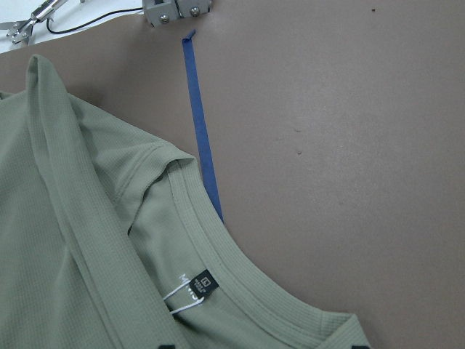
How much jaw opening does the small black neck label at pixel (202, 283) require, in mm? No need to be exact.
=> 16 mm.
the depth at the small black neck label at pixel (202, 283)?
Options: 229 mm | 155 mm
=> 229 mm
